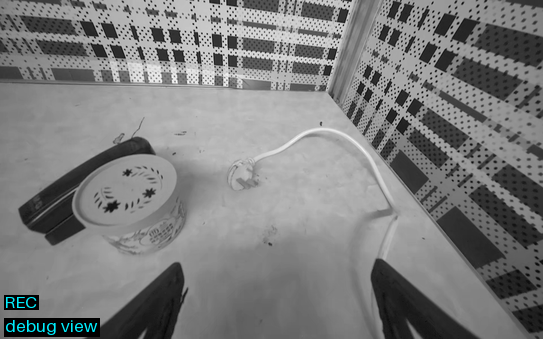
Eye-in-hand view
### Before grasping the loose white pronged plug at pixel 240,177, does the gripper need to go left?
yes

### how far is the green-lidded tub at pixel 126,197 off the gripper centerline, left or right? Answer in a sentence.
The left/right gap between the gripper fingers and the green-lidded tub at pixel 126,197 measures 11.1 centimeters left.

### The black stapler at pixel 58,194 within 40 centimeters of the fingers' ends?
yes

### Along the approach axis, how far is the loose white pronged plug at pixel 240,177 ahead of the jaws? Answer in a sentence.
Depth-wise, along the approach, the loose white pronged plug at pixel 240,177 lies in front of the fingers by 11.9 centimeters.

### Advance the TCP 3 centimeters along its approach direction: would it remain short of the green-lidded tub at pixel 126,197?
yes

